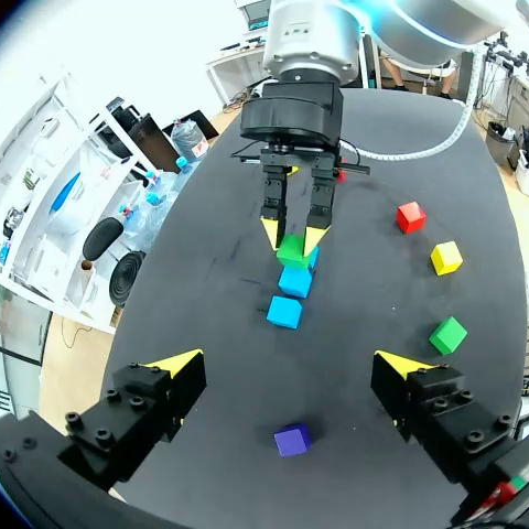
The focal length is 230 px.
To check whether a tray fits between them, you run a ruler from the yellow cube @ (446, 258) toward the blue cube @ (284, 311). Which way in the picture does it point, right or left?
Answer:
left
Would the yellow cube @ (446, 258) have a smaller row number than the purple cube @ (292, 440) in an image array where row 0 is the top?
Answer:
yes
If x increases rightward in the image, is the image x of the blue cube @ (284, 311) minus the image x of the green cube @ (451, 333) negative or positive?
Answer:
negative
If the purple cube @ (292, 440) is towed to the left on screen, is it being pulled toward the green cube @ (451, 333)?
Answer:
no
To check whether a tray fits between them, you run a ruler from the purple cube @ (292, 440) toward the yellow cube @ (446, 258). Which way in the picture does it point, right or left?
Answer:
right
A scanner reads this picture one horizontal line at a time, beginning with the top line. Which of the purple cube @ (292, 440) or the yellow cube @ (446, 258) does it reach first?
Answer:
the yellow cube
